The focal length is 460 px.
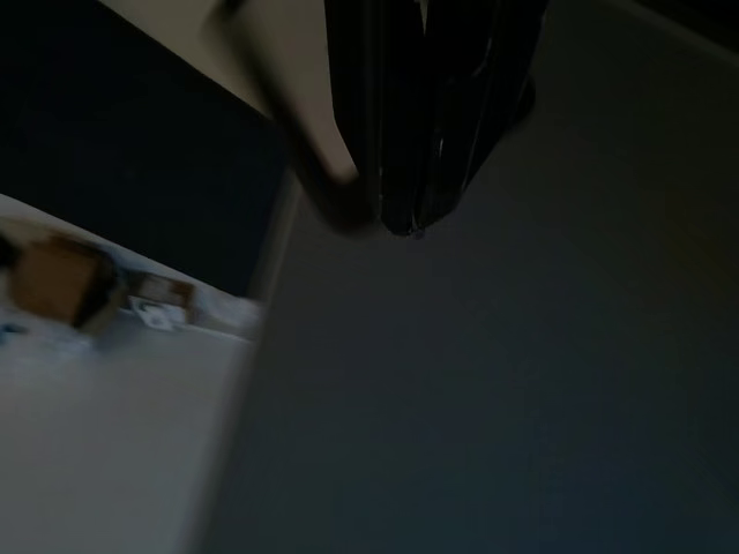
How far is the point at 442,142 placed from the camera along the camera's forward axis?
7.1cm

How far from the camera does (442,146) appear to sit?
0.072 m

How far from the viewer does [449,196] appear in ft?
0.304

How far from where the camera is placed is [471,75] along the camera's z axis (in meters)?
0.064

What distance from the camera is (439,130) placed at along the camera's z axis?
0.069 meters
